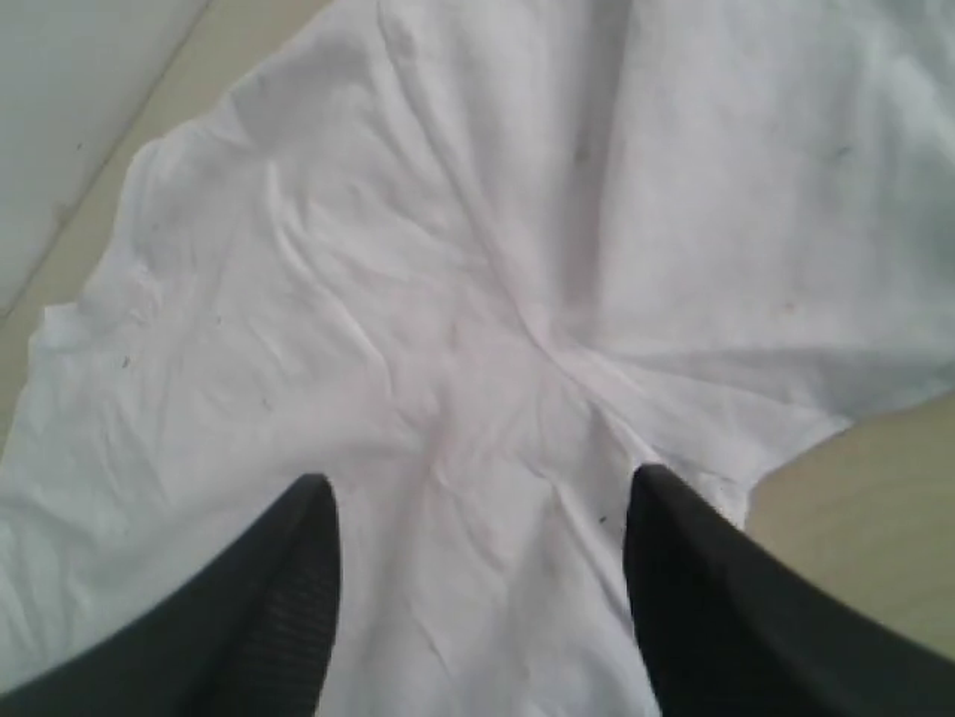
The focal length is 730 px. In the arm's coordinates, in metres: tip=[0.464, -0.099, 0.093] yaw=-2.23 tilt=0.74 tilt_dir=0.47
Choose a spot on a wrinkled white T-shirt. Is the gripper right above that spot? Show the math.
Wrinkled white T-shirt: at (449, 299)
Where the gripper would land: (705, 442)
Error right in the picture ≈ -0.089 m
Error up in the picture ≈ 0.035 m
Picture right, in the arm's axes = (cos(yaw), sin(yaw)) = (cos(-2.23), sin(-2.23)) = (-0.612, -0.790)
Picture up, in the arm's axes = (-sin(yaw), cos(yaw)) = (0.790, -0.612)
Move = error right × picture right + error up × picture up = -0.089 × (-0.612, -0.790) + 0.035 × (0.790, -0.612) = (0.082, 0.049) m
Goal = tip + move = (0.464, -0.099) + (0.082, 0.049) = (0.546, -0.050) m
Length of the move = √(0.082² + 0.049²) = 0.096 m
Lined up (within 0.02 m)? 0.096 ≥ 0.02, so no
